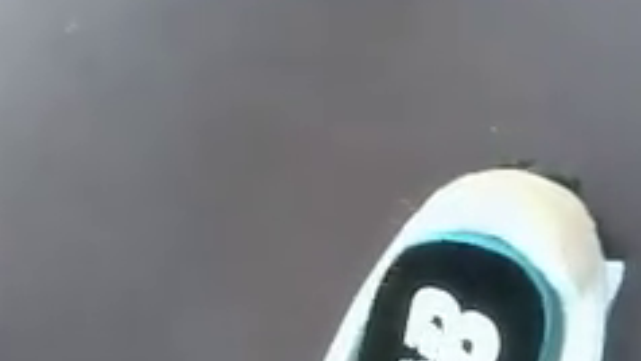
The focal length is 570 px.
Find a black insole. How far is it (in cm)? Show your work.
Location: (453, 332)
Edges: (375, 306), (540, 357)
Span in the image = sqrt((540 - 375)^2 + (357 - 306)^2) = 173 px
True span: about 5.5 cm
Depth = focal length * true span / span in the image = 570 * 5.5 / 173 = 18.1 cm
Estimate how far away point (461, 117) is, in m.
0.283
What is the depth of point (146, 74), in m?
0.345
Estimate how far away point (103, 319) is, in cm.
31.3
